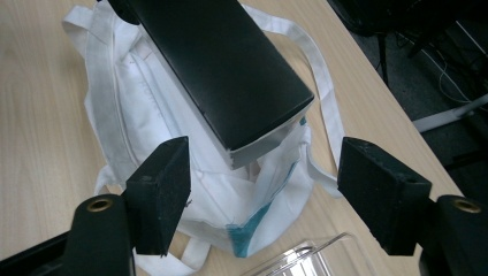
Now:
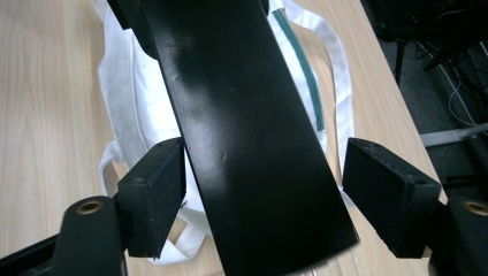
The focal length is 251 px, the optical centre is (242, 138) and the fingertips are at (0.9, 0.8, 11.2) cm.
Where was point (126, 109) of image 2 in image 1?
[115, 135]
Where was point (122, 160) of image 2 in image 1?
[116, 182]
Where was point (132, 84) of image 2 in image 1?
[119, 110]
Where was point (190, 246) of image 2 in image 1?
[196, 259]
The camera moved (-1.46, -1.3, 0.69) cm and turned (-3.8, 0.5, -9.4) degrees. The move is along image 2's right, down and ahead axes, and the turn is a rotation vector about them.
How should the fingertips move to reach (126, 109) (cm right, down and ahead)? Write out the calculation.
Same point in image 1: (115, 135)
Lens distortion: small
With the camera's turn undone = (115, 135) rotated by (3.8, -0.5, 9.4) degrees = (115, 97)
Parallax in y = 97 - 109 = -12 px
Pixels from centre = 97 - 138 = -41 px
Depth = (focal length * move down - pixels from centre * move ahead) / parallax = (251 * (-1.3) - (-41) * 0.69) / (-12) = (-326.3 - (-28.29)) / (-12) = -298.01 / (-12) = 24.8 cm
Right of the camera = (x - centre x) * depth / focal length = (126 - 242) * 24.8 / 251 = -11.5 cm
Down from the camera = (y - centre y) * depth / focal length = (109 - 138) * 24.8 / 251 = -2.9 cm
Offset = (right, down, depth) - fingertips = (-11.5, -2.9, 24.8) - (0.9, 0.8, 11.2) = (-12.4, -3.7, 13.6) cm
Between the fingers? no
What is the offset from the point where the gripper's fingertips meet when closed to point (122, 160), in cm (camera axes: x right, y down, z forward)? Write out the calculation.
Same point in image 1: (116, 182)
Lens distortion: small
With the camera's turn undone = (116, 182) rotated by (3.8, -0.5, 9.4) degrees = (110, 144)
Parallax in y = 144 - 160 = -16 px
Pixels from centre = 144 - 138 = 6 px
Depth = (focal length * move down - pixels from centre * move ahead) / parallax = (251 * (-1.3) - 6 * 0.69) / (-16) = (-326.3 - 4.14) / (-16) = -330.44 / (-16) = 20.7 cm
Right of the camera ~ -10.0 cm
Down from the camera ~ 1.8 cm
Offset = (right, down, depth) - fingertips = (-10.0, 1.8, 20.7) - (0.9, 0.8, 11.2) = (-10.9, 1.0, 9.5) cm
Between the fingers? no
